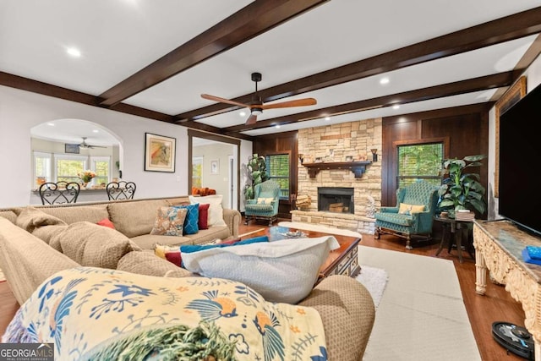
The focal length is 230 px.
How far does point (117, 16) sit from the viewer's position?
202cm

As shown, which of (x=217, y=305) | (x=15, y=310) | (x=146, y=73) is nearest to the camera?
(x=217, y=305)

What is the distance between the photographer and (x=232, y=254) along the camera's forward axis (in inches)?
31.5

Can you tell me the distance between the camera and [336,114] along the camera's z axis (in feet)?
15.3

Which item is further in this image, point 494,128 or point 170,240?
point 494,128

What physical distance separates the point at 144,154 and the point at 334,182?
14.0ft

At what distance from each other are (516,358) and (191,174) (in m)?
5.55

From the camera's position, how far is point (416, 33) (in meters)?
2.24

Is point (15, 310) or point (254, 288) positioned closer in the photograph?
point (254, 288)

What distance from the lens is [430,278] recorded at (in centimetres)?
272

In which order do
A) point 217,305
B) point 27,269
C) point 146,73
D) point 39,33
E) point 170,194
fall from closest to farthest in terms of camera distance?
1. point 217,305
2. point 27,269
3. point 39,33
4. point 146,73
5. point 170,194

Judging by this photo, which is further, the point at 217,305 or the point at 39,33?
the point at 39,33

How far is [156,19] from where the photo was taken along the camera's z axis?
80.4 inches

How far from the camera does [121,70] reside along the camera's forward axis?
3045mm

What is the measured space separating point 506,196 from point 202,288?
281cm

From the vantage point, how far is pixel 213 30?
2131 millimetres

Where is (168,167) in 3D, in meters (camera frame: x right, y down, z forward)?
(-2.20, -0.27, 5.06)

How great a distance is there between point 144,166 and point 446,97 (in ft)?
18.3

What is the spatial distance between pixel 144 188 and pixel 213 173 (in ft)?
12.5

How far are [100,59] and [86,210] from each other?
1.76 m

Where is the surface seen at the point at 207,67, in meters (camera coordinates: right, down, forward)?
(-0.79, -1.42, 2.93)

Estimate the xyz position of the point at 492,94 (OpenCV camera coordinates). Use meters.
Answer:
(3.49, -1.36, 3.69)

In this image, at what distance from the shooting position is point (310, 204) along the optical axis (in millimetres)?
6137
